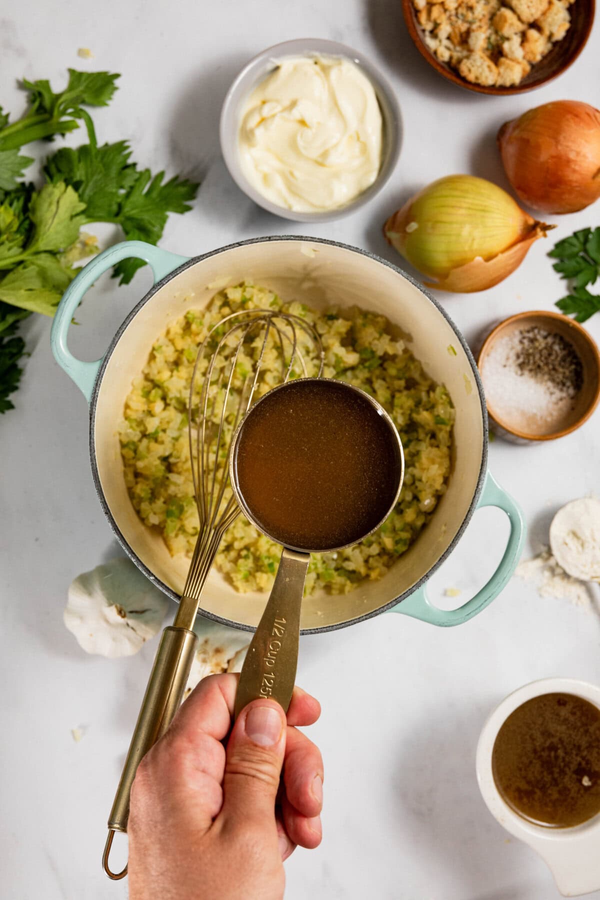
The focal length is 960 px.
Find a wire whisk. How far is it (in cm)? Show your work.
Pixel: (215, 494)
Edges: (107, 872), (264, 310)
Size in pixels = sqrt((264 - 107)**2 + (872 - 310)**2) = 584 px
Physical size ~ 33.3 cm
Distance = focal length * physical size / size in pixels = 960 * 33.3 / 584 = 54.7 cm
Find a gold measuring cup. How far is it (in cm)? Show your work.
Pixel: (294, 559)
Edges: (237, 713), (335, 381)
Size in pixels = sqrt((335 - 237)**2 + (713 - 381)**2) = 346 px
Physical size ~ 16.3 cm
Distance = focal length * physical size / size in pixels = 960 * 16.3 / 346 = 45.2 cm
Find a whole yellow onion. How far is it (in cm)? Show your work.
Pixel: (462, 232)
Edges: (383, 229), (541, 236)
Size in pixels = sqrt((541 - 383)**2 + (236 - 229)**2) = 158 px
Physical size ~ 9.1 cm
Distance = focal length * physical size / size in pixels = 960 * 9.1 / 158 = 55.3 cm
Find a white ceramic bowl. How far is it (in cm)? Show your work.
Pixel: (260, 74)
Edges: (224, 101), (400, 144)
Size in pixels = sqrt((400 - 224)**2 + (144 - 101)**2) = 181 px
Physical size ~ 10.4 cm
Distance = focal length * physical size / size in pixels = 960 * 10.4 / 181 = 55.2 cm
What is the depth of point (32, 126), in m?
0.570
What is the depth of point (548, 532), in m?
0.590
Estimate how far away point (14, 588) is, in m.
0.579
